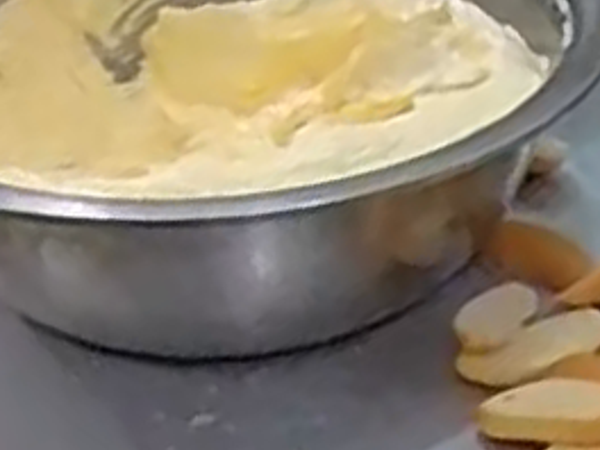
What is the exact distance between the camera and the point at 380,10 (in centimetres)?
90.4

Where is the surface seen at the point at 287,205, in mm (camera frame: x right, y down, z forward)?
(-6, -9, 681)

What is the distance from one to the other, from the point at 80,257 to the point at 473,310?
22.3 cm

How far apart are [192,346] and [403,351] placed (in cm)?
12.7

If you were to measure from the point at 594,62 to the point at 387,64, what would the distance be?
4.74 inches

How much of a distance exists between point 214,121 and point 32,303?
254mm

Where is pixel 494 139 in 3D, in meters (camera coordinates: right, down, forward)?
(0.099, -0.043, 0.711)

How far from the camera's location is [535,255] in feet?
2.967

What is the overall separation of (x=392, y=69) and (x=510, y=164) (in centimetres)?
8.9

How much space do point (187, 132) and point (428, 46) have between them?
268 millimetres

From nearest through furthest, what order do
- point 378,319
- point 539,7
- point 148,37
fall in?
1. point 378,319
2. point 539,7
3. point 148,37

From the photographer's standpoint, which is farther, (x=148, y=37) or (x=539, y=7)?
(x=148, y=37)

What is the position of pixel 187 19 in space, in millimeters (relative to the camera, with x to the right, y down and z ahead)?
(-81, -148, 1011)

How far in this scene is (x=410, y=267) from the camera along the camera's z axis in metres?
0.802

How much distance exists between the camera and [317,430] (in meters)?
0.757

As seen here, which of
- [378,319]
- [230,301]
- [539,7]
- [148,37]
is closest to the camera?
[230,301]

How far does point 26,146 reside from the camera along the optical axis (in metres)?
0.968

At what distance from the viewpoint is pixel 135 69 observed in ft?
3.445

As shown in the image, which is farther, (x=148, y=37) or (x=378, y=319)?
(x=148, y=37)

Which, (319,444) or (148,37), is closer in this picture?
(319,444)

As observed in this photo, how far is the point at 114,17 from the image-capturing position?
1.031 meters

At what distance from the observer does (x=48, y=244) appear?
782mm

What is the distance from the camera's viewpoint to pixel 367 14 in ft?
3.030
